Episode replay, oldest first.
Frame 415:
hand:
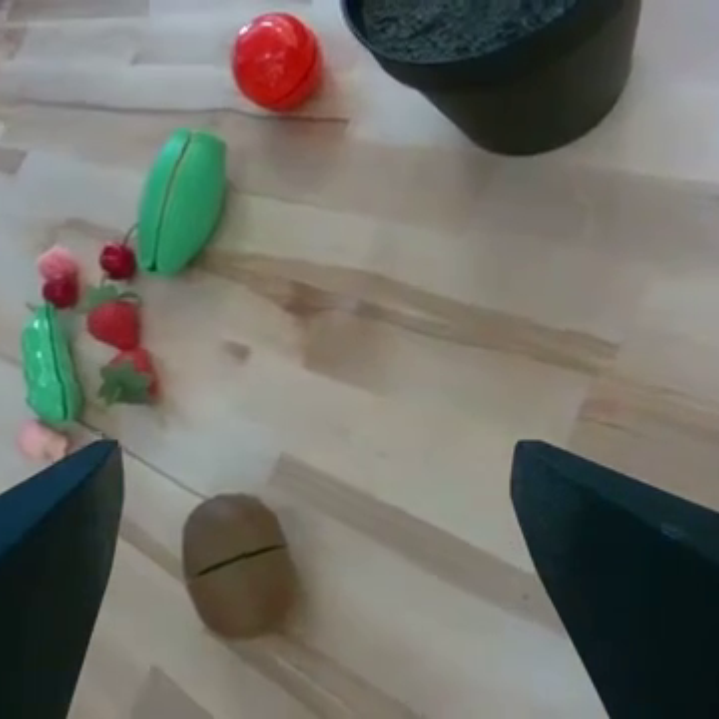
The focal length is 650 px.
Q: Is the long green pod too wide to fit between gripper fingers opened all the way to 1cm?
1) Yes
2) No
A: 1
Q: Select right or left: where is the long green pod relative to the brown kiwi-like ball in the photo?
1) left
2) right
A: 1
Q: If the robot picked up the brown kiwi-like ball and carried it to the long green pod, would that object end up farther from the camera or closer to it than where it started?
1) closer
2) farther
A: 2
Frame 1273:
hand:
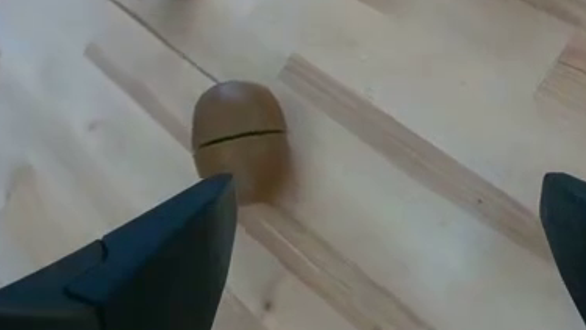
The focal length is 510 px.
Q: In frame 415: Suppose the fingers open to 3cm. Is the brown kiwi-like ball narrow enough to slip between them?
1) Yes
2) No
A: 2
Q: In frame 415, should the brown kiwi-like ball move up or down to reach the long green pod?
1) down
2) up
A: 2
